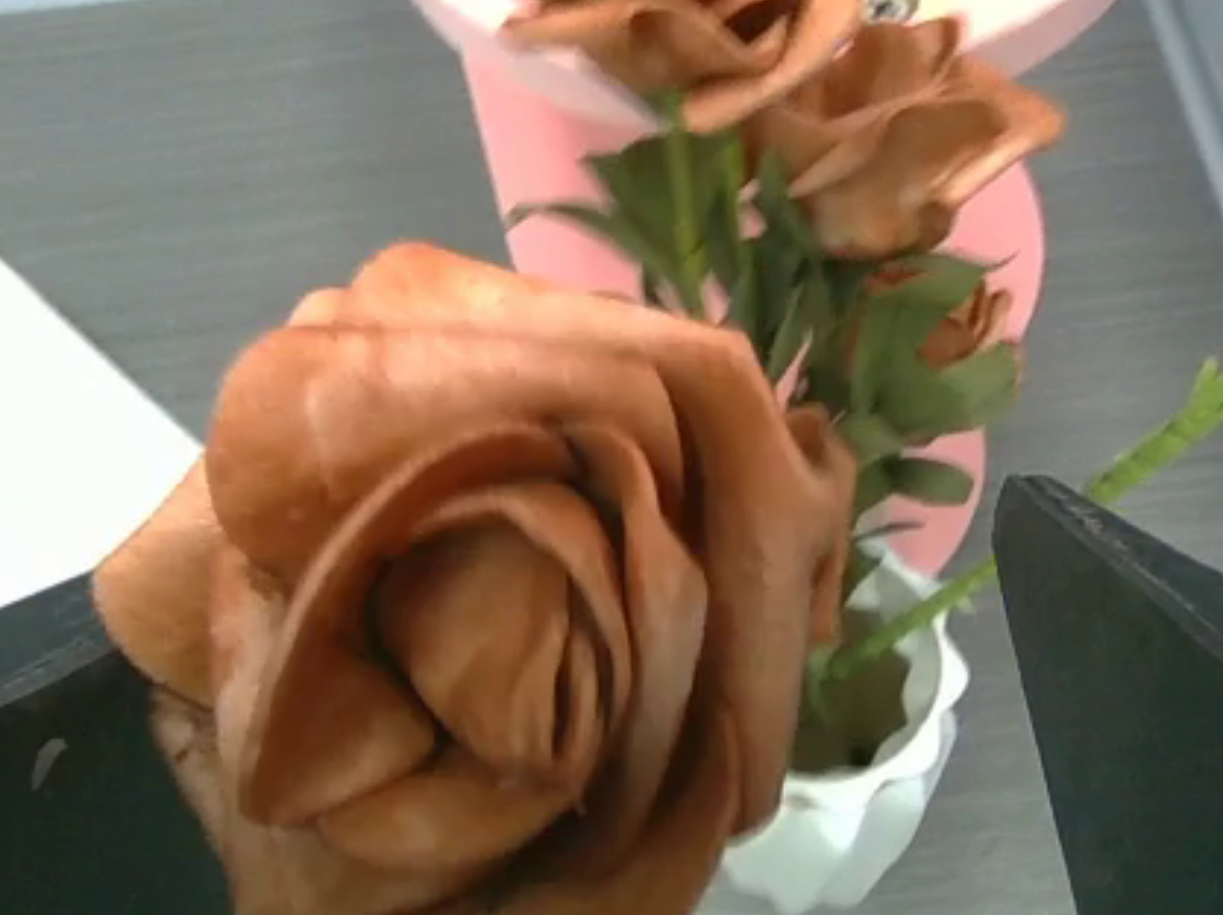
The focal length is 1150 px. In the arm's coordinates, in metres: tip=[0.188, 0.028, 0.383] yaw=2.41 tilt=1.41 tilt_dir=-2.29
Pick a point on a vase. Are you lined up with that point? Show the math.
Vase: at (857, 790)
Going straight down, the gripper lands at: (770, 873)
Offset right in the image ≈ 0.027 m
Offset up in the image ≈ -0.009 m (as if seen from straight overhead; perspective puts the point's pixel above the landing spot)
Image right, in the arm's axes = (cos(yaw), sin(yaw)) = (cos(2.41), sin(2.41)) = (-0.744, 0.668)
Image up, in the arm's axes = (-sin(yaw), cos(yaw)) = (-0.668, -0.744)
Move = offset right × image right + offset up × image up = 0.027 × (-0.744, 0.668) + (-0.009) × (-0.668, -0.744) = (-0.014, 0.025) m
New position = tip + move = (0.188, 0.028) + (-0.014, 0.025) = (0.174, 0.053) m
Distance to move = √((-0.014)² + 0.025²) = 0.029 m
Lined up (within 0.02 m)? 0.029 ≥ 0.02, so no
